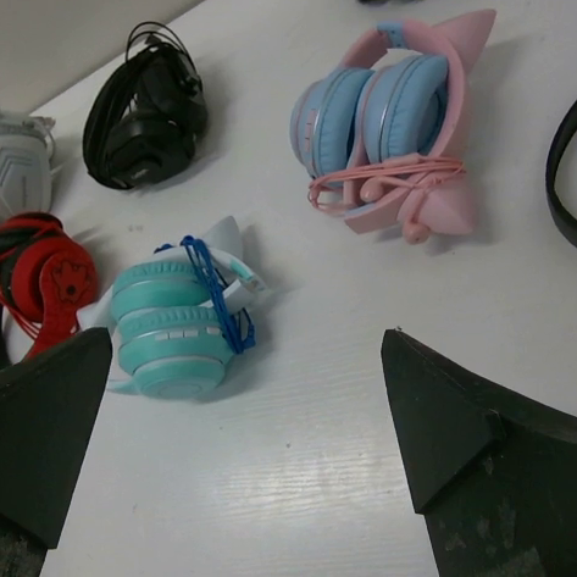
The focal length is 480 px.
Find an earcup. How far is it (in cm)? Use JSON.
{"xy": [401, 104], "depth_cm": 30.9}
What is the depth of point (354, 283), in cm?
36.2
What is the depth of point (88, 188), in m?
0.586
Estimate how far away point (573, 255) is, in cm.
29.4
